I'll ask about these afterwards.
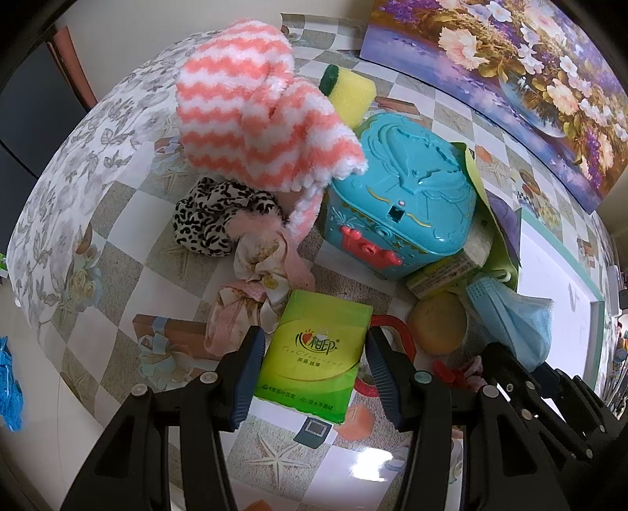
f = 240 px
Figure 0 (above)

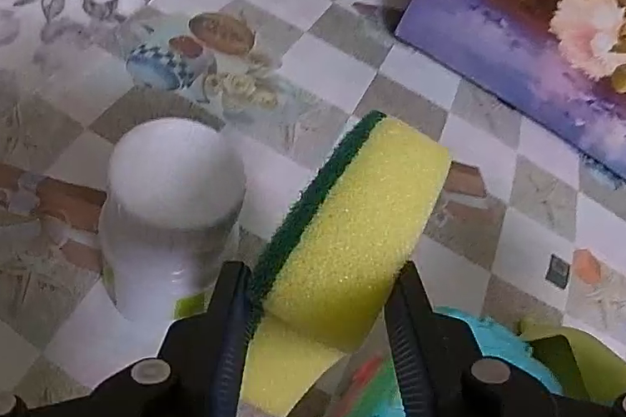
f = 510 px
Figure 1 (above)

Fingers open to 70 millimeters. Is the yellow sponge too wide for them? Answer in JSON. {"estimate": false}
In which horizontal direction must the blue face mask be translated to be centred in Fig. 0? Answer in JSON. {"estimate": "left"}
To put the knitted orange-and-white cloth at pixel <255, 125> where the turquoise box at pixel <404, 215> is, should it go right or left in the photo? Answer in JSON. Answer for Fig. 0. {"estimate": "right"}
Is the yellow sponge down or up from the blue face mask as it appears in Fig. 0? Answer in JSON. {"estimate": "up"}
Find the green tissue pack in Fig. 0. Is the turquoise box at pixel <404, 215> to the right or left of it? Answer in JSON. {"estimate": "right"}
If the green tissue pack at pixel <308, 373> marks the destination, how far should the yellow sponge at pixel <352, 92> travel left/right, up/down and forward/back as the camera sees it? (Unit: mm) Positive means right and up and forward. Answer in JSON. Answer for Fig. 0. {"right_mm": -24, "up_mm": -146, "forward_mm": 0}
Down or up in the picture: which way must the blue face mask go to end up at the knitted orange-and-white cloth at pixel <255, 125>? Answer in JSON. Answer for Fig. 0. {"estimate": "up"}
